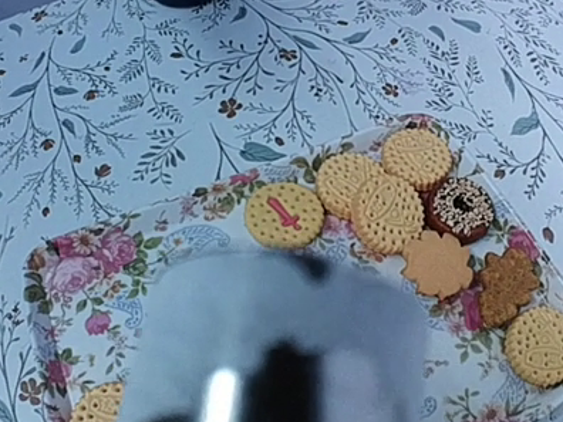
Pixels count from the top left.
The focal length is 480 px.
Sweeping right in the camera image, does the gripper travel away from or toward the brown cookie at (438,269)?
Toward.
With the camera held level facing south, which way from centre lies the brown cookie, east or west?
West.
Suppose the image is cut in two down the middle and only the right piece is saved. Is the part of the floral tray at (90,276) in the saved piece?
No.
